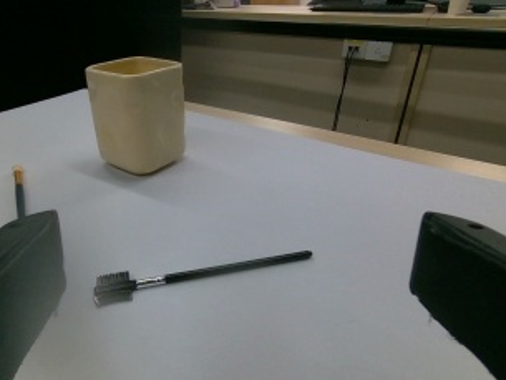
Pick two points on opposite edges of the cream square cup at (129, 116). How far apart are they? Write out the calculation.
True span ≈ 9.7 cm
Edges: (94, 119), (183, 112)
Apparent span = √((183 - 94)² + (119 - 112)²) = 89 px
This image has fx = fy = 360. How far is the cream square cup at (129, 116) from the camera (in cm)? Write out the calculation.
Distance = focal length · true span / apparent span = 360 · 9.7 / 89 = 39.2 cm
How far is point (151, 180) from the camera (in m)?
0.393
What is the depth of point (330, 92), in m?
1.448
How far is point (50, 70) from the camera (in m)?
1.006
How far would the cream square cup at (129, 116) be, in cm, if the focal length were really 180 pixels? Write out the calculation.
Distance = focal length · true span / apparent span = 180 · 9.7 / 89 = 19.6 cm
